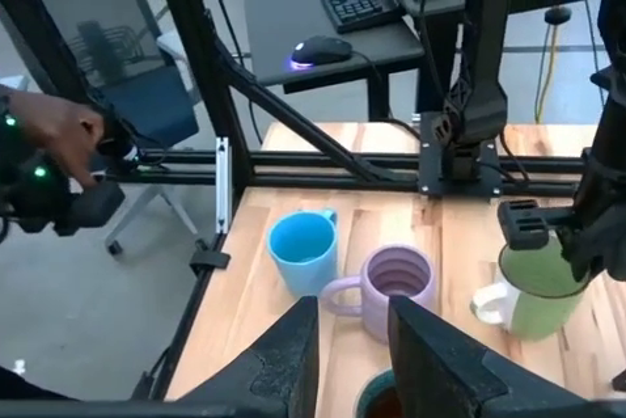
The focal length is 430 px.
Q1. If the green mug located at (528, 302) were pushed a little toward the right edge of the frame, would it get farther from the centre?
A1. yes

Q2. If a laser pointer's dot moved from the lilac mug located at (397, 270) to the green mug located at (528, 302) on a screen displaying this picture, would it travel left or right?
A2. right

